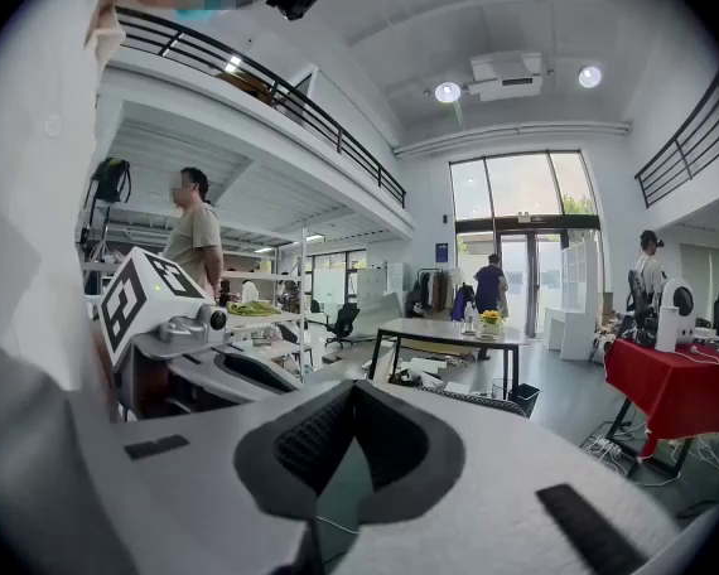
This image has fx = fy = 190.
What's the camera's distance to the surface at 319,122?
Roughly 7.8 feet

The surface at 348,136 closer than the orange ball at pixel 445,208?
This image doesn't seem to have an orange ball in it.

Tell me how far into the scene the gray table at pixel 452,334 sits, measured from the camera.
Roughly 4.4 feet

